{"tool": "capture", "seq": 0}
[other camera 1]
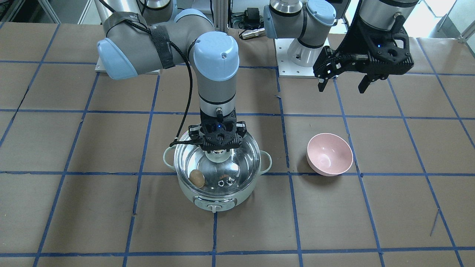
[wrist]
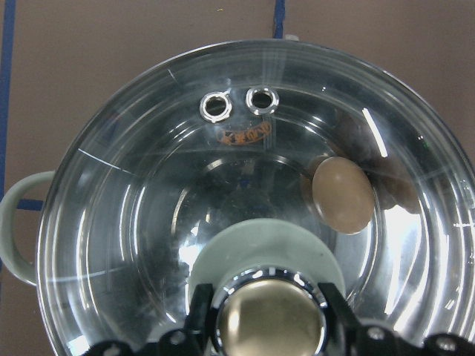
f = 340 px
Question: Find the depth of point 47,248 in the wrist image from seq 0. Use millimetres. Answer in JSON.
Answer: {"answer_mm": 185}

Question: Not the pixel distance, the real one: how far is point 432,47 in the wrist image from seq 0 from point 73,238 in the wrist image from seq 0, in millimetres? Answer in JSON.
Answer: {"answer_mm": 333}

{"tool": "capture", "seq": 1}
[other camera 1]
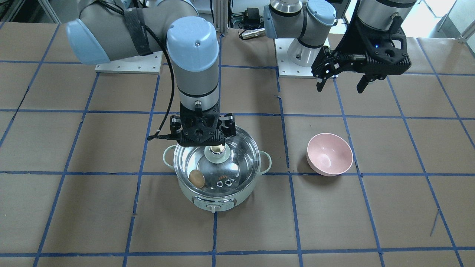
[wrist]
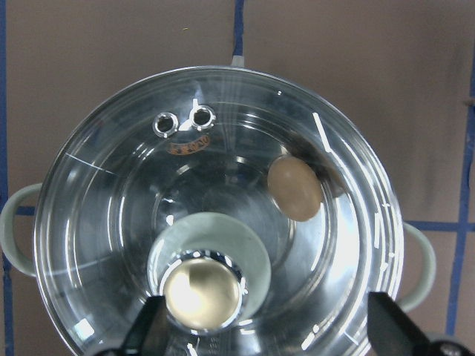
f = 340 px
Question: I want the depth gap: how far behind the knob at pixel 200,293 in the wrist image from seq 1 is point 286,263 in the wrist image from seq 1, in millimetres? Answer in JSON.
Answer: {"answer_mm": 143}

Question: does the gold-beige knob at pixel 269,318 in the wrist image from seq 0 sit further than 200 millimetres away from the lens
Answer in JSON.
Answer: {"answer": false}

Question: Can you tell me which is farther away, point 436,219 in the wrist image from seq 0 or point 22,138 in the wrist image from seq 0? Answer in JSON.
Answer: {"answer": "point 22,138 in the wrist image from seq 0"}

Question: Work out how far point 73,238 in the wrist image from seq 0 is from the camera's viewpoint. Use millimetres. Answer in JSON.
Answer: {"answer_mm": 194}

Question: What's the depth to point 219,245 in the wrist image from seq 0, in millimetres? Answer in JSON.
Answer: {"answer_mm": 162}

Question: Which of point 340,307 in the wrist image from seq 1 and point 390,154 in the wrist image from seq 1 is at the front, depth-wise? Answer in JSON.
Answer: {"answer": "point 340,307 in the wrist image from seq 1"}

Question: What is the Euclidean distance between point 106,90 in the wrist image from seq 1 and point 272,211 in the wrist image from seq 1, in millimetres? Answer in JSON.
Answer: {"answer_mm": 209}

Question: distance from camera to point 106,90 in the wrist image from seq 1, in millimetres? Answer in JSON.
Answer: {"answer_mm": 352}

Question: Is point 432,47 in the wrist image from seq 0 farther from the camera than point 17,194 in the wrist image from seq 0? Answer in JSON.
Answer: {"answer": true}

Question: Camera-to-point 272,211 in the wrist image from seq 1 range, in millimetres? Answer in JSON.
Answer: {"answer_mm": 318}

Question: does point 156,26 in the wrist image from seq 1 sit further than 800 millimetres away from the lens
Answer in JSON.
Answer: {"answer": false}

